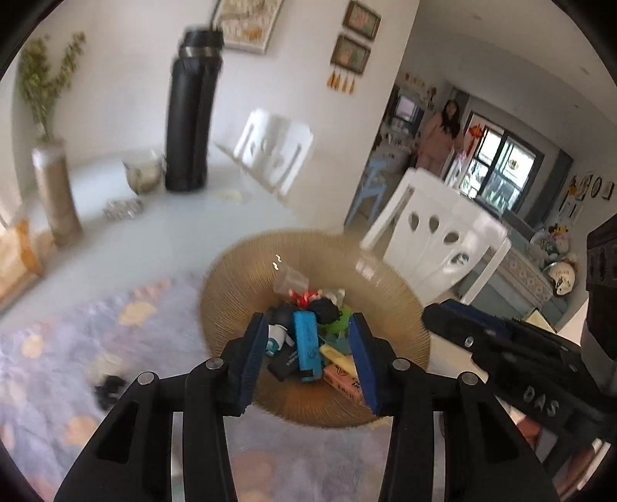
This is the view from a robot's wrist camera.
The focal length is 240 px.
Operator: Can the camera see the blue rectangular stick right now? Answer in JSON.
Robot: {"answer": true}
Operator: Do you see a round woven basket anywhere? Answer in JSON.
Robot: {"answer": true}
